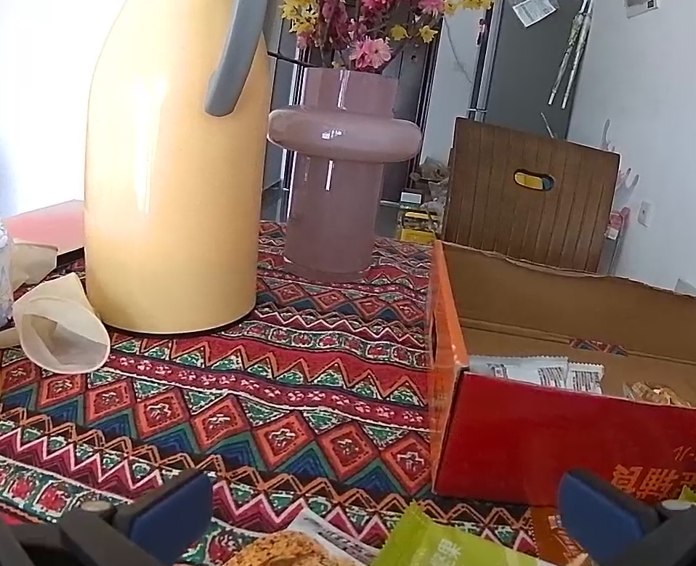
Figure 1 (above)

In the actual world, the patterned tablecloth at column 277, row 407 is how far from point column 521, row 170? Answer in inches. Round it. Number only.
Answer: 41
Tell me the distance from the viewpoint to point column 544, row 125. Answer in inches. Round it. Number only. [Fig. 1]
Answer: 115
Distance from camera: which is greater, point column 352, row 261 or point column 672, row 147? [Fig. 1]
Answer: point column 672, row 147
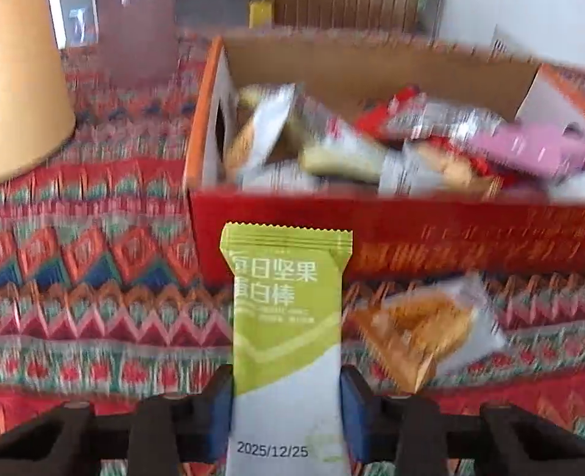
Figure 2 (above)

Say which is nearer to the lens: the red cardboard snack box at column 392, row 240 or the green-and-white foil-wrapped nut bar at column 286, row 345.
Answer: green-and-white foil-wrapped nut bar
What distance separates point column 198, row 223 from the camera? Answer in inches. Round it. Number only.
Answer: 9
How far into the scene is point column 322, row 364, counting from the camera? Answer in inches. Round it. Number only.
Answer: 5
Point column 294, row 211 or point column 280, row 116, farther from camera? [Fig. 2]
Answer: point column 280, row 116
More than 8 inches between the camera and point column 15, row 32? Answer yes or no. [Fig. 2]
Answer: Yes
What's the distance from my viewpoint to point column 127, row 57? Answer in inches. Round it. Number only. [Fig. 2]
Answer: 17
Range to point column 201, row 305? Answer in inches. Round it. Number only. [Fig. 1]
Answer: 15
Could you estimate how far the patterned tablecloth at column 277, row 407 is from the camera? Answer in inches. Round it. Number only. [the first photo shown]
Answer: 12
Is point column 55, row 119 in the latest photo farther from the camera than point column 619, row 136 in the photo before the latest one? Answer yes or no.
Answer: No
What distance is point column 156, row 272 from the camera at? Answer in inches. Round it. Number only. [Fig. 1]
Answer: 14
